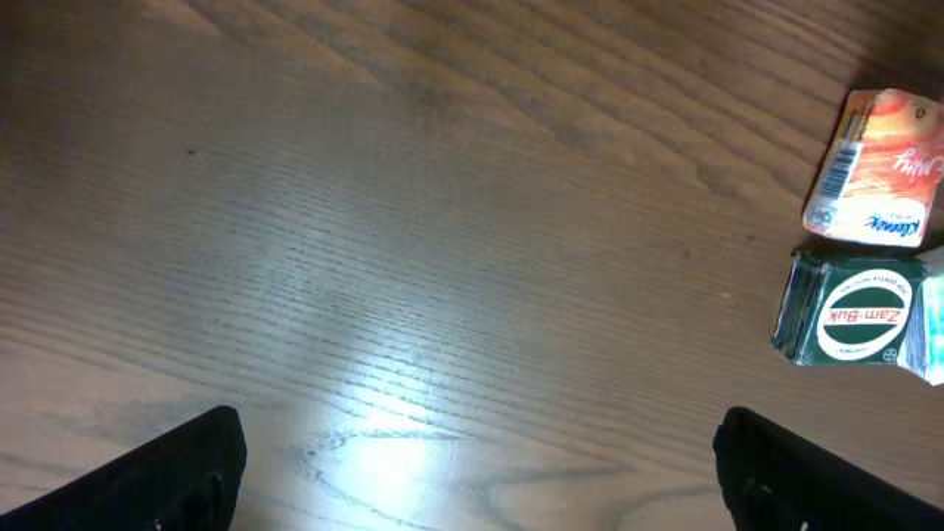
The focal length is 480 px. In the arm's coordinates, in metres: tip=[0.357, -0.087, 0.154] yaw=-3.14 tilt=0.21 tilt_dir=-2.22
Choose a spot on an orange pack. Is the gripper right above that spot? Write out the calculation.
Orange pack: at (882, 167)
Spot straight below the gripper: (433, 240)
Offset right in the picture ≈ 0.221 m
Offset up in the picture ≈ 0.043 m
Picture right, in the arm's axes = (cos(yaw), sin(yaw)) = (cos(-3.14), sin(-3.14)) = (-1.000, -0.002)
Picture up, in the arm's axes = (-sin(yaw), cos(yaw)) = (0.002, -1.000)
Move = offset right × picture right + offset up × picture up = 0.221 × (-1.000, -0.002) + 0.043 × (0.002, -1.000) = (-0.221, -0.043) m
New position = tip + move = (0.357, -0.087) + (-0.221, -0.043) = (0.136, -0.130) m
Length of the move = √((-0.221)² + (-0.043)²) = 0.225 m
Lined up (within 0.02 m)? 0.225 ≥ 0.02, so no
